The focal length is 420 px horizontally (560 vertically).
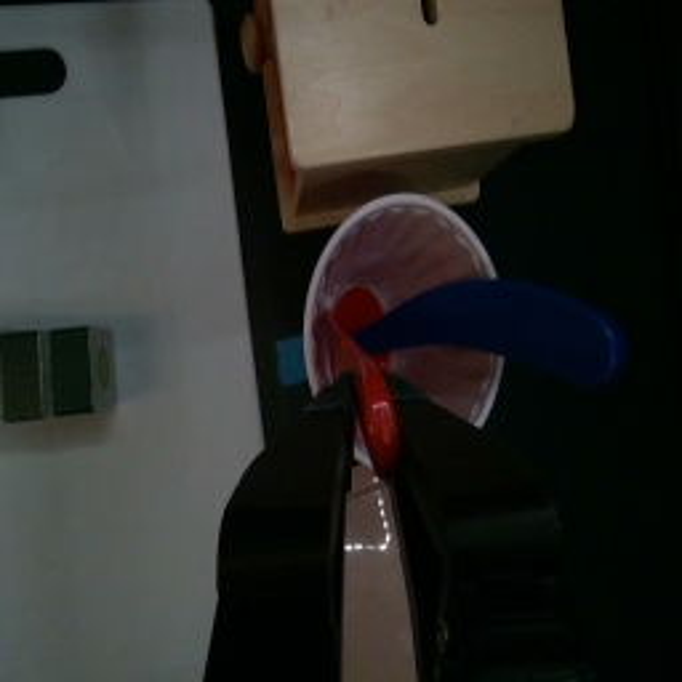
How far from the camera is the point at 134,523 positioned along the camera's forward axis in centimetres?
27.8

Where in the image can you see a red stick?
(368, 403)

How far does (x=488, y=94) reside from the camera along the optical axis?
206 mm

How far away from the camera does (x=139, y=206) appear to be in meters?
0.28

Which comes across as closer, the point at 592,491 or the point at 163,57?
the point at 163,57

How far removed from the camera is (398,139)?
19.9 cm

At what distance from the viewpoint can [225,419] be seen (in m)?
0.29

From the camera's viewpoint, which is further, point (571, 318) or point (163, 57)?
point (163, 57)

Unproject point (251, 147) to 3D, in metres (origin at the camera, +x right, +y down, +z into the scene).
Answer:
(-0.063, -0.104, 0.297)

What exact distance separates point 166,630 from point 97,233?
205mm

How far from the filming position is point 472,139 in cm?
20.5

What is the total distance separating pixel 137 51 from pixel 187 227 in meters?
0.10

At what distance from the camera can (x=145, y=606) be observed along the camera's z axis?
0.28m

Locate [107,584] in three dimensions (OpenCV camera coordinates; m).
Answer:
(-0.154, 0.120, 0.274)

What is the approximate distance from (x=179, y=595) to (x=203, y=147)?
0.23 meters

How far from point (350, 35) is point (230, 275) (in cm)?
14.6

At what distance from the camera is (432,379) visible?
0.25 metres

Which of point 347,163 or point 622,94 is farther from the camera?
point 622,94
